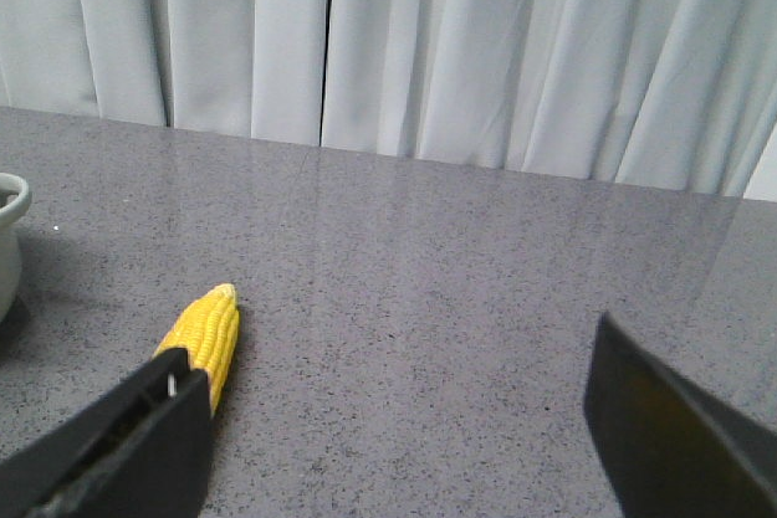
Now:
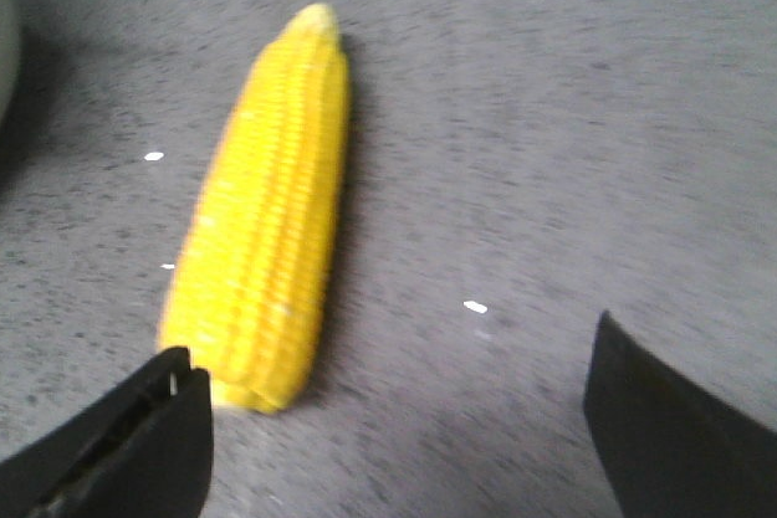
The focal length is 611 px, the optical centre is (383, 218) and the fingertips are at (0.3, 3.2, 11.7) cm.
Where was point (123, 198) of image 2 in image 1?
[68, 390]
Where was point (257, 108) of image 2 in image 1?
[185, 330]
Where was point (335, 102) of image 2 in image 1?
[232, 334]
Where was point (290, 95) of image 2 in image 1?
[206, 324]
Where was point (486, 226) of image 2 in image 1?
[312, 416]
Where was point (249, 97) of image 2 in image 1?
[179, 324]
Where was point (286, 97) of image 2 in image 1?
[204, 325]
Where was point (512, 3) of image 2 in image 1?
[345, 298]
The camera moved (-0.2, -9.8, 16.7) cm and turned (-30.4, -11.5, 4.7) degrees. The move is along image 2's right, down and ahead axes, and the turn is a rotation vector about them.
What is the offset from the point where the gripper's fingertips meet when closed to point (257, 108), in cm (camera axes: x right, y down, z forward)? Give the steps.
Match in image 1: (185, 330)
Lens distortion: small
With the camera's turn undone = (185, 330) rotated by (30.4, 11.5, -4.7) degrees = (307, 8)
Disparity in y = 8 - 108 = -100 px
Pixels from centre = 8 - 218 = -210 px
Depth = (focal length * move down - pixels from centre * move ahead) / disparity = (611 * (-9.8) - (-210) * 16.7) / (-100) = (-5987.8 - (-3507)) / (-100) = -2480.8 / (-100) = 24.8 cm
Right of the camera = (x - centre x) * depth / focal length = (257 - 383) * 24.8 / 611 = -5.1 cm
Down from the camera = (y - centre y) * depth / focal length = (108 - 218) * 24.8 / 611 = -4.5 cm
Offset = (right, down, depth) - fingertips = (-5.1, -4.5, 24.8) - (0.3, 3.2, 11.7) = (-5.4, -7.7, 13.1) cm
Between the fingers? no
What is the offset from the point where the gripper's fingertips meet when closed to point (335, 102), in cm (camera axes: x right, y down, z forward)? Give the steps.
Match in image 1: (232, 334)
Lens distortion: small
With the camera's turn undone = (232, 334) rotated by (30.4, 11.5, -4.7) degrees = (353, 8)
Disparity in y = 8 - 102 = -94 px
Pixels from centre = 8 - 218 = -210 px
Depth = (focal length * move down - pixels from centre * move ahead) / disparity = (611 * (-9.8) - (-210) * 16.7) / (-94) = (-5987.8 - (-3507)) / (-94) = -2480.8 / (-94) = 26.4 cm
Right of the camera = (x - centre x) * depth / focal length = (335 - 383) * 26.4 / 611 = -2.1 cm
Down from the camera = (y - centre y) * depth / focal length = (102 - 218) * 26.4 / 611 = -5.0 cm
Offset = (right, down, depth) - fingertips = (-2.1, -5.0, 26.4) - (0.3, 3.2, 11.7) = (-2.4, -8.2, 14.7) cm
Between the fingers? no
